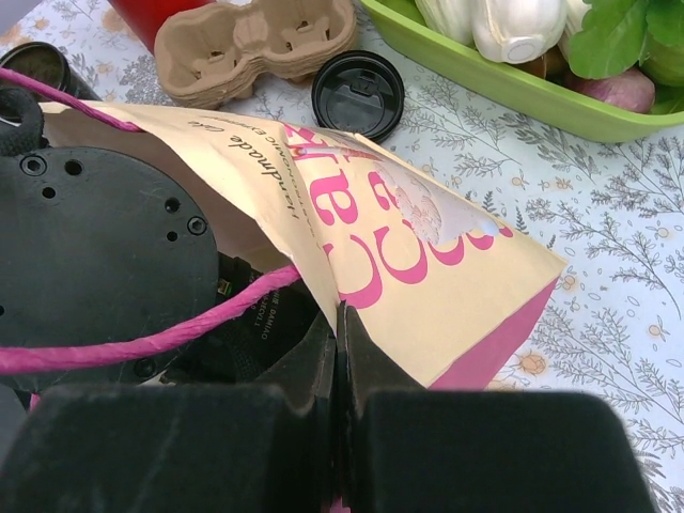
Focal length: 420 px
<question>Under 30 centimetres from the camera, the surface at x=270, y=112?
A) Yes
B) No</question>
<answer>B)</answer>
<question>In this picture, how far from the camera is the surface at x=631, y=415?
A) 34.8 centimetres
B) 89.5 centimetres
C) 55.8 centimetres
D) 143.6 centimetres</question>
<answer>A)</answer>
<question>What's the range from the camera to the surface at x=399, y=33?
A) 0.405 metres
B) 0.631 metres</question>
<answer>A)</answer>
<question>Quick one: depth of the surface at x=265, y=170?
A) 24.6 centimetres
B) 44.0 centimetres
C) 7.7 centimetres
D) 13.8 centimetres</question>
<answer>D)</answer>
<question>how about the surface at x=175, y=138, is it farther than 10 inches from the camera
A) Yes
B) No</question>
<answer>B)</answer>
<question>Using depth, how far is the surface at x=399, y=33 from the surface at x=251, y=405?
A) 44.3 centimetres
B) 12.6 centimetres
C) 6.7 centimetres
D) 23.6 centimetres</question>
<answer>A)</answer>
